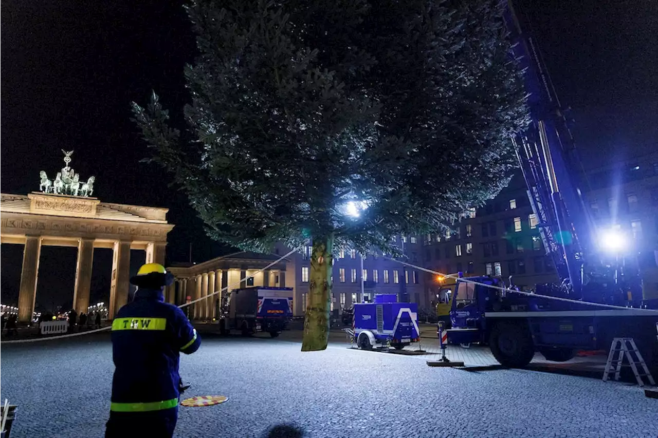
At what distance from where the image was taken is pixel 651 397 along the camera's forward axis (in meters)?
7.40

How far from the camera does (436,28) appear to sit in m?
11.8

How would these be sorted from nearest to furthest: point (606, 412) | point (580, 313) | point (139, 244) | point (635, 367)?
point (606, 412) → point (635, 367) → point (580, 313) → point (139, 244)

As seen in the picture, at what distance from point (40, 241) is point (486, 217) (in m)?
61.5

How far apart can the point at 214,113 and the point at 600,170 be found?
54.3m

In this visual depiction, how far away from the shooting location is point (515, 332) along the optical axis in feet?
38.4

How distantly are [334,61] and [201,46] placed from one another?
3.99 m

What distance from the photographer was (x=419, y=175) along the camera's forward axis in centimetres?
1359

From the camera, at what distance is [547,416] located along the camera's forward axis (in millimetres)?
6078

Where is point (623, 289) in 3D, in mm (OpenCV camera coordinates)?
(7144, 1719, 10391)

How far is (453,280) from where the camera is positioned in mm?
19875

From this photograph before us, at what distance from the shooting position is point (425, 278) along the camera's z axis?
77.5 m

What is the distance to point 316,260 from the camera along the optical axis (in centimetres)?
1420

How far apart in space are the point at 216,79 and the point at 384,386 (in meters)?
9.52

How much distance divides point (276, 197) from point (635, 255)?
9.71 meters

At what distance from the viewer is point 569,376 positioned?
9867mm

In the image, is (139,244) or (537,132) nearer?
(537,132)

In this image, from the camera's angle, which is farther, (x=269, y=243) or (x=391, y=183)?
(x=269, y=243)

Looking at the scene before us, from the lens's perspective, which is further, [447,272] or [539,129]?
[447,272]

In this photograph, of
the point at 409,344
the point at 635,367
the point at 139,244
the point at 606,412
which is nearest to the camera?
the point at 606,412

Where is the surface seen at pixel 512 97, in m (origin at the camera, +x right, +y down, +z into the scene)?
(5.32, -3.51, 12.42)

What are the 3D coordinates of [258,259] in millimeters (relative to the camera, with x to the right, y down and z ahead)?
(-11818, 6790, 71688)

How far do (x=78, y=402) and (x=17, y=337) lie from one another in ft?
84.4
